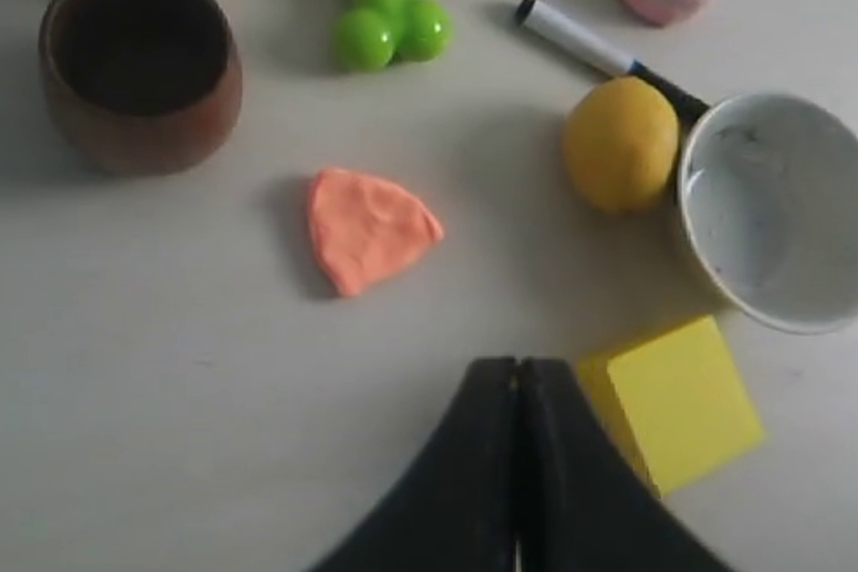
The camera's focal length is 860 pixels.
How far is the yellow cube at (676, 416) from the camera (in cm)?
36.8
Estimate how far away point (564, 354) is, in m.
0.43
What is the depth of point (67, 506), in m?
0.34
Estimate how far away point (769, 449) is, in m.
0.46
